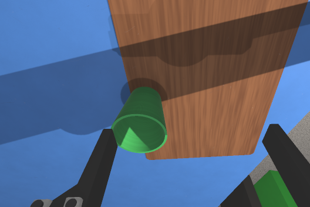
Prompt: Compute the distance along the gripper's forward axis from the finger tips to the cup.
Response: 111 mm

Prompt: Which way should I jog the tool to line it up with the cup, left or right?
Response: Left

